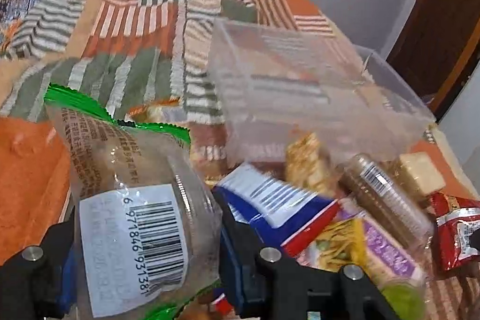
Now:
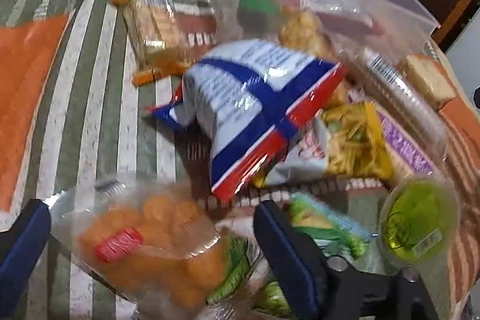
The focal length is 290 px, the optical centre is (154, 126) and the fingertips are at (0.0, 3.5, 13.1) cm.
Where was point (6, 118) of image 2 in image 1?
[33, 223]
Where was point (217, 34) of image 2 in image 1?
[226, 147]
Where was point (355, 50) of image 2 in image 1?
[351, 160]
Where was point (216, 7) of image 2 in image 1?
[226, 116]
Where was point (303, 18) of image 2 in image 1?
[308, 140]
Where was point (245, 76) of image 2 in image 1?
[251, 214]
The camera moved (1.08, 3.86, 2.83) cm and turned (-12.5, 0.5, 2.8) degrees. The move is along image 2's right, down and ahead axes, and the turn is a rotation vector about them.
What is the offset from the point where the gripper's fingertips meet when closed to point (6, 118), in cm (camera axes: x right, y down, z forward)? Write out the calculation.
Same point in image 1: (33, 223)
Lens distortion: too large to triangulate
Depth by eye ≈ 18.5 cm
Right of the camera ≈ -10.4 cm
Down from the camera ≈ -0.5 cm
Offset = (right, down, depth) - fingertips = (-10.4, -0.5, 18.5) - (0.0, 3.5, 13.1) = (-10.4, -4.0, 5.4) cm
Would the fingertips close on that exact spot? no
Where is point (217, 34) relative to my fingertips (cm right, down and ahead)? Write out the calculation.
Same point in image 1: (226, 147)
Lens distortion: too large to triangulate
Depth by eye ≈ 23.4 cm
Right of the camera ≈ 5.4 cm
Down from the camera ≈ -7.8 cm
Offset = (right, down, depth) - fingertips = (5.4, -7.8, 23.4) - (0.0, 3.5, 13.1) = (5.4, -11.3, 10.3) cm
Would the fingertips close on that exact spot? no
